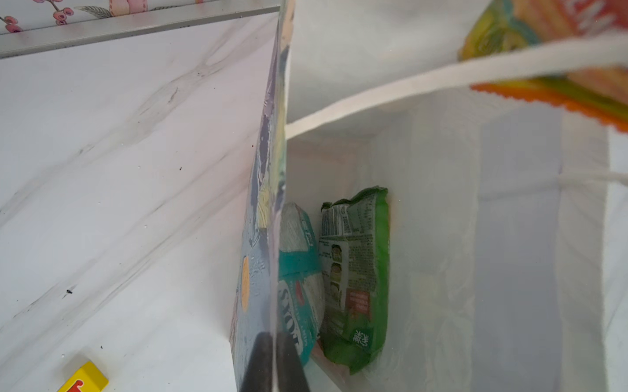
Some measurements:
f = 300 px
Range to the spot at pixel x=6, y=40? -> 30.4 centimeters
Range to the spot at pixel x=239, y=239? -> 32.9 centimeters
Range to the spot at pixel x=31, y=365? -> 26.2 centimeters
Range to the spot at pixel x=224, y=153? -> 33.9 centimeters
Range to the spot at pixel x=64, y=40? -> 32.0 centimeters
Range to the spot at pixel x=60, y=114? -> 29.7 centimeters
